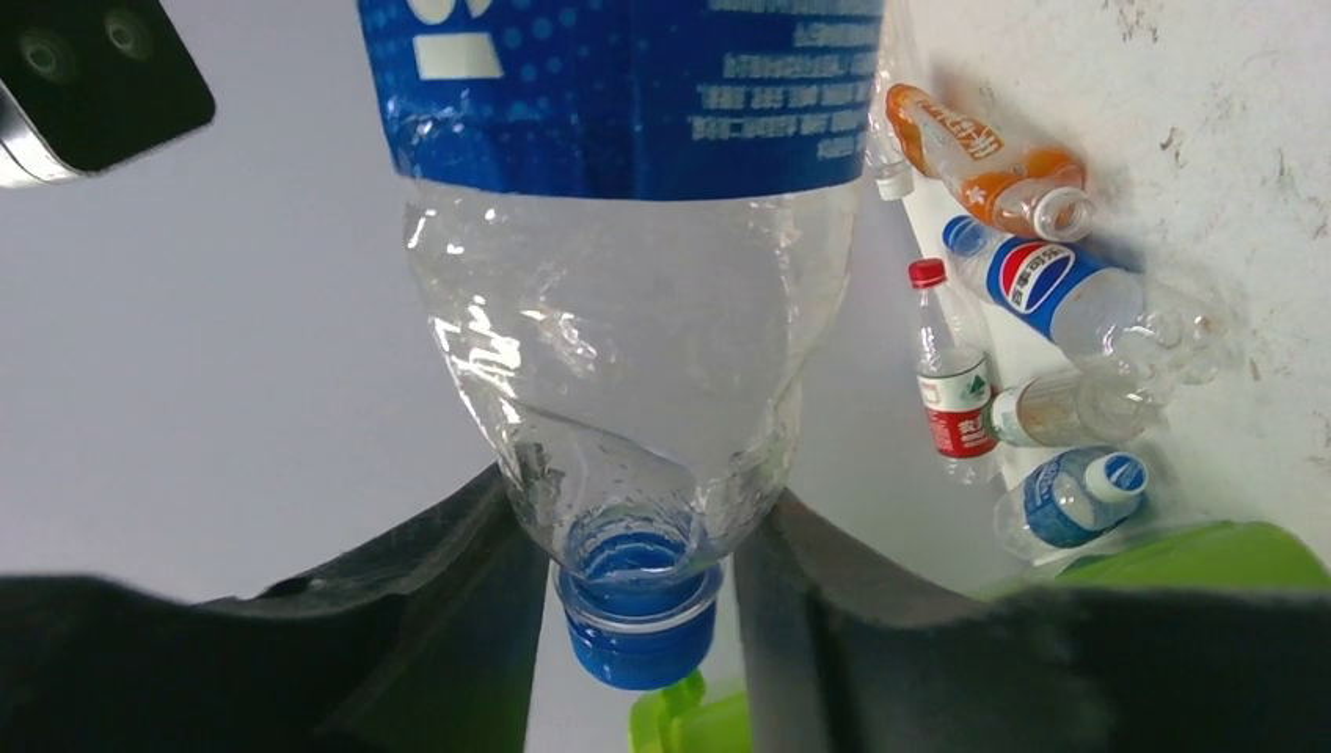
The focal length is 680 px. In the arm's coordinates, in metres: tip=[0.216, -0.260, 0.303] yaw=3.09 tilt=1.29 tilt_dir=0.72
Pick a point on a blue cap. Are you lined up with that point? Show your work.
Blue cap: pixel (639, 628)
Spot straight below the gripper: right of the image
Error right in the image ≈ 0.020 m (as if seen from straight overhead; perspective puts the point's pixel left of the landing spot)
Error up in the image ≈ 0.040 m
Image right, in the arm's axes = (cos(yaw), sin(yaw)) = (cos(3.09), sin(3.09)) = (-0.999, 0.052)
Image up, in the arm's axes = (-sin(yaw), cos(yaw)) = (-0.052, -0.999)
Move = error right × image right + error up × image up = 0.020 × (-0.999, 0.052) + 0.040 × (-0.052, -0.999) = (-0.022, -0.039) m
New position = tip + move = (0.216, -0.260) + (-0.022, -0.039) = (0.194, -0.299) m
Distance to move = √((-0.022)² + (-0.039)²) = 0.045 m
Lined up (within 0.02 m)? 0.045 ≥ 0.02, so no
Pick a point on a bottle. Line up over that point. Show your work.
Bottle: pixel (1014, 179)
Spot straight below the gripper: right of the image
Error right in the image ≈ -0.043 m
Error up in the image ≈ -0.270 m
Image right, in the arm's axes = (cos(yaw), sin(yaw)) = (cos(3.09), sin(3.09)) = (-0.999, 0.052)
Image up, in the arm's axes = (-sin(yaw), cos(yaw)) = (-0.052, -0.999)
Move = error right × image right + error up × image up = -0.043 × (-0.999, 0.052) + (-0.270) × (-0.052, -0.999) = (0.057, 0.267) m
New position = tip + move = (0.216, -0.260) + (0.057, 0.267) = (0.273, 0.007) m
Distance to move = √(0.057² + 0.267²) = 0.273 m
Lined up before moving (within 0.02 m)? 0.273 ≥ 0.02, so no
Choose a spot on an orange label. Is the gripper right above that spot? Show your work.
Orange label: pixel (972, 134)
Spot straight below the gripper: right of the image
Error right in the image ≈ -0.083 m
Error up in the image ≈ -0.309 m
Image right, in the arm's axes = (cos(yaw), sin(yaw)) = (cos(3.09), sin(3.09)) = (-0.999, 0.052)
Image up, in the arm's axes = (-sin(yaw), cos(yaw)) = (-0.052, -0.999)
Move = error right × image right + error up × image up = -0.083 × (-0.999, 0.052) + (-0.309) × (-0.052, -0.999) = (0.099, 0.304) m
New position = tip + move = (0.216, -0.260) + (0.099, 0.304) = (0.315, 0.044) m
Distance to move = √(0.099² + 0.304²) = 0.320 m
Lined up (within 0.02 m)? 0.320 ≥ 0.02, so no
